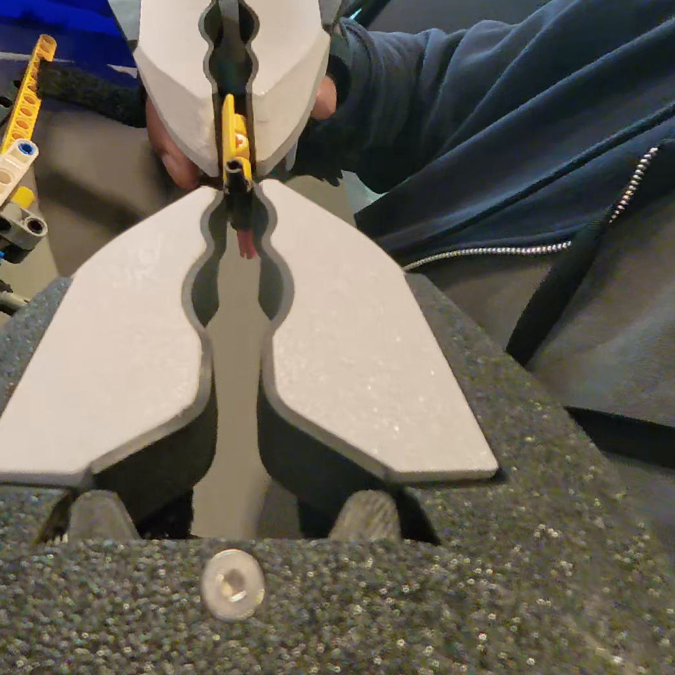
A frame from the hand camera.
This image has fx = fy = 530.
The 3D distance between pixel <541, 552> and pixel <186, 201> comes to 8.5 cm.
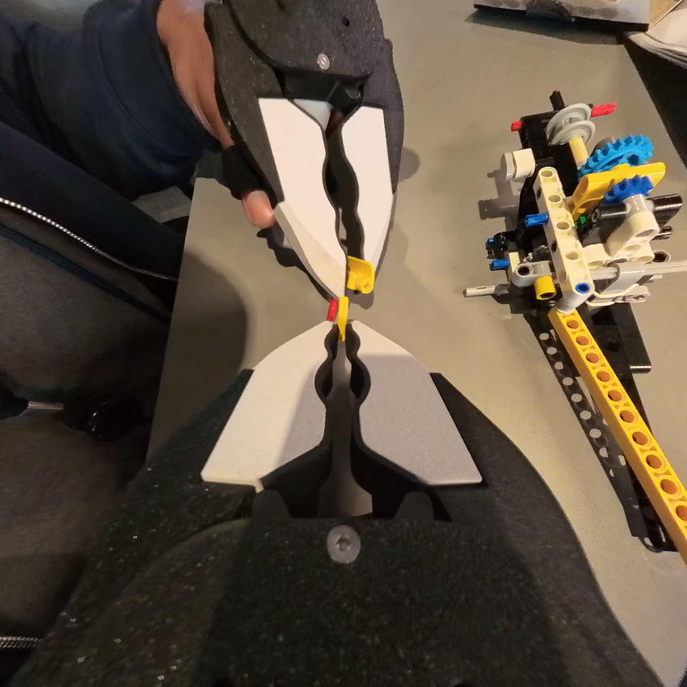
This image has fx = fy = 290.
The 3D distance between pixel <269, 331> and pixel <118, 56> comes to 21.4 cm.
